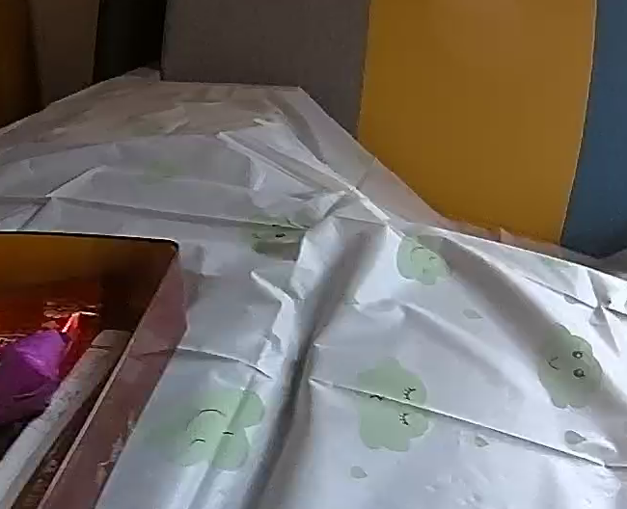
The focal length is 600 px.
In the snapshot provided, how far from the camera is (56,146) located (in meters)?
0.63

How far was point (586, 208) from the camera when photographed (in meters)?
0.93

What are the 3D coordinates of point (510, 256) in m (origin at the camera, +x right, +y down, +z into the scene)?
(0.161, -0.004, 0.467)

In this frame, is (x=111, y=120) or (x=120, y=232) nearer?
(x=120, y=232)

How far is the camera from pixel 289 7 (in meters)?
0.97

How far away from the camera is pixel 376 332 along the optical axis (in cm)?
35.2

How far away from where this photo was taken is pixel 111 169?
562 millimetres

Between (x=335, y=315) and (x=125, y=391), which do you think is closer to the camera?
(x=125, y=391)

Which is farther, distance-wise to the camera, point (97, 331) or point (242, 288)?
point (242, 288)

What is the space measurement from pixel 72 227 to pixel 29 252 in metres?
0.10

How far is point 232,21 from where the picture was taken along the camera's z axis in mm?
998

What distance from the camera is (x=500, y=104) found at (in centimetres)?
92.7

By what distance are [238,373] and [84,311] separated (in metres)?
0.10

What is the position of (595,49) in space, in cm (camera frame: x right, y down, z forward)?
(47.2, -35.4, 86.3)

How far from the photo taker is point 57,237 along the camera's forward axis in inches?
13.61

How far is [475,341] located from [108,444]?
0.752ft

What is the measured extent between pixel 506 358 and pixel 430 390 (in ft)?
0.22

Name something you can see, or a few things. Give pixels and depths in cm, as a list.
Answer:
- cloud-print tablecloth [496,388]: 32.4 cm
- chair [475,67]: 92.2 cm
